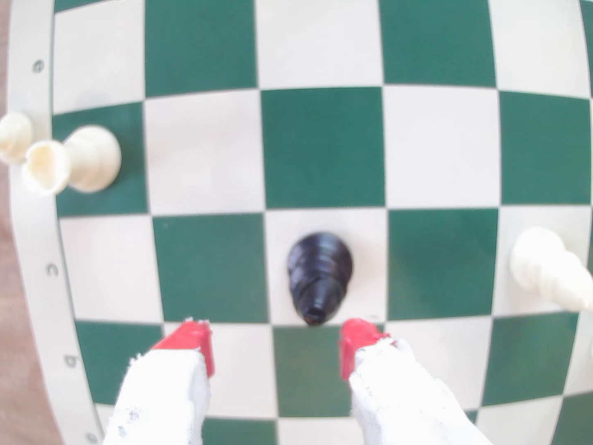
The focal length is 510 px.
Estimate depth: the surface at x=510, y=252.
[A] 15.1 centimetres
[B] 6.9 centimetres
[A] 15.1 centimetres
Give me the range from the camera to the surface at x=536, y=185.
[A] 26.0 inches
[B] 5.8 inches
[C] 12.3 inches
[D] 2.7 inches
[B] 5.8 inches
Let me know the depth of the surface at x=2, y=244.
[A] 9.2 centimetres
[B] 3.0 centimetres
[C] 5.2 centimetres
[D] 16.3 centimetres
[D] 16.3 centimetres
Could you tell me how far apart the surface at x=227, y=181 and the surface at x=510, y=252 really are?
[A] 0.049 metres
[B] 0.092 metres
[B] 0.092 metres
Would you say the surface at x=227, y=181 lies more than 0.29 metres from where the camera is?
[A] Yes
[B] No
[B] No
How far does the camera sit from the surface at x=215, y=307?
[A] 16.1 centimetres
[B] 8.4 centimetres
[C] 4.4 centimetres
[A] 16.1 centimetres
